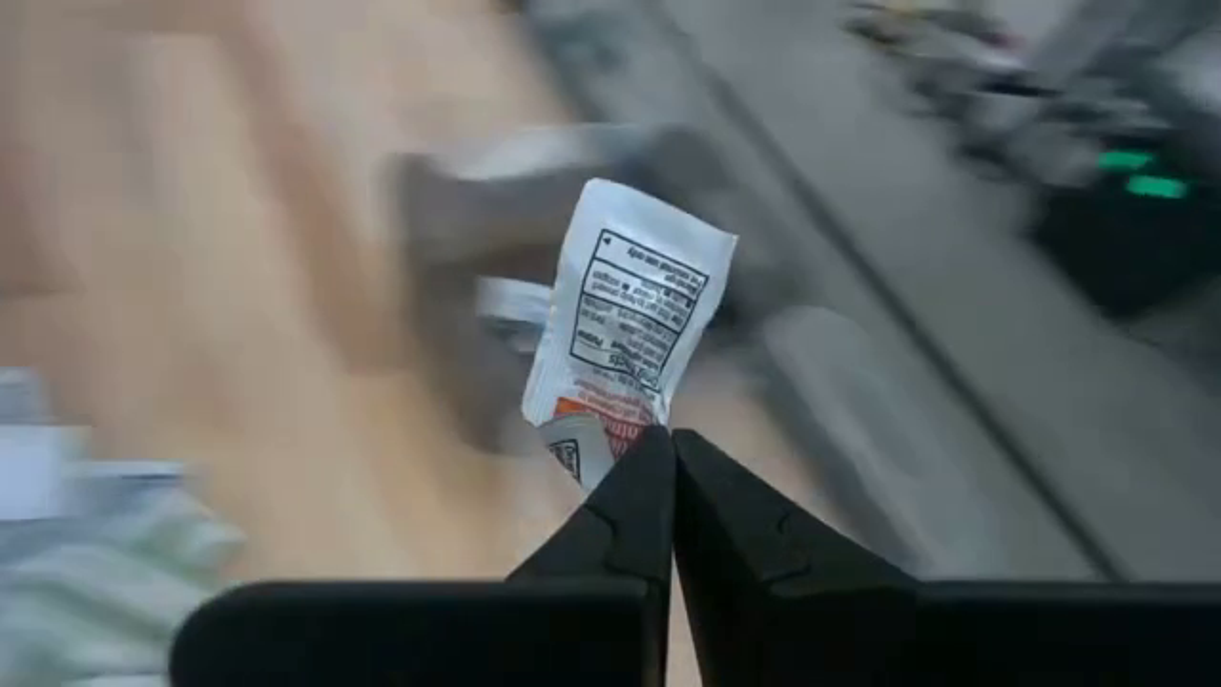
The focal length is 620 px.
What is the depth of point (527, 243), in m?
0.379
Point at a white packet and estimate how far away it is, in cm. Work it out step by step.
Pixel: (645, 256)
Edge pixels: (584, 411), (667, 206)
Size in the image = √((667 − 584)² + (411 − 206)²) = 221 px
Real size ≈ 4.3 cm
Depth = focal length × real size / size in the image = 620 × 4.3 / 221 = 12.1 cm
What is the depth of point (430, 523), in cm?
27.8
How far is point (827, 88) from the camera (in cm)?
233.4
